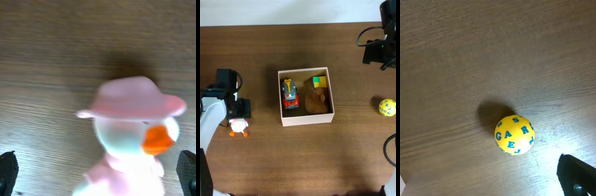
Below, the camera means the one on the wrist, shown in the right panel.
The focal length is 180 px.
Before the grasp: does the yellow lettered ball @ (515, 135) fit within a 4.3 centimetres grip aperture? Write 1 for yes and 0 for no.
0
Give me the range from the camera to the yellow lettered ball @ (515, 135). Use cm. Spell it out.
Twenty-six centimetres.
